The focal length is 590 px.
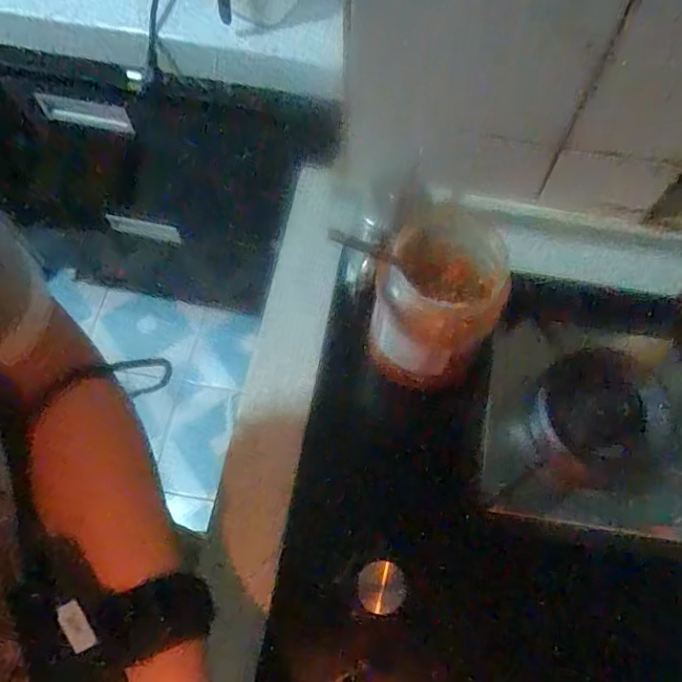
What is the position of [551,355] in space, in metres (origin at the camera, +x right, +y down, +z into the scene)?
(0.194, 0.014, 0.537)

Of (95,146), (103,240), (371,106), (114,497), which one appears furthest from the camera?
(103,240)

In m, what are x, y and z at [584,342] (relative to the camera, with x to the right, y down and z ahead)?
(0.230, 0.002, 0.550)

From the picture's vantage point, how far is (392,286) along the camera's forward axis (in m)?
0.447

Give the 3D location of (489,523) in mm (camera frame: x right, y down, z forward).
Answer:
(131, 161, 510)

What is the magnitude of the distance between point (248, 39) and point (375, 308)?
0.388 m

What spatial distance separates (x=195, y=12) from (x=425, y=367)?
19.92 inches

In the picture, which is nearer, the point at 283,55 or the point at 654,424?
the point at 654,424

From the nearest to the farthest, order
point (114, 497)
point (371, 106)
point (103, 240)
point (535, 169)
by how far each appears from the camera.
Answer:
point (114, 497)
point (535, 169)
point (371, 106)
point (103, 240)

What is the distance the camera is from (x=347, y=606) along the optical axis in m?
0.499

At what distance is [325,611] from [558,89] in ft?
1.580

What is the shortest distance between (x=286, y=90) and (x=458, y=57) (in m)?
0.269

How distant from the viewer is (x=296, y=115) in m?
0.724

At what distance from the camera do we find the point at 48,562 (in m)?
0.310

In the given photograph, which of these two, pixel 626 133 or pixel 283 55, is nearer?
pixel 626 133

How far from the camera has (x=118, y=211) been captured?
97.4cm

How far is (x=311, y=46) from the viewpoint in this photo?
657 millimetres

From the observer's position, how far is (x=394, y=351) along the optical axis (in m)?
0.507

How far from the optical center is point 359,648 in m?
0.482

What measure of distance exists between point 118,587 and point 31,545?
5.0 centimetres

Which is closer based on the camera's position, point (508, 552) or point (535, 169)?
point (508, 552)

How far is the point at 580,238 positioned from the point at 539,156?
0.109m

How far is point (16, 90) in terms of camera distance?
821 millimetres
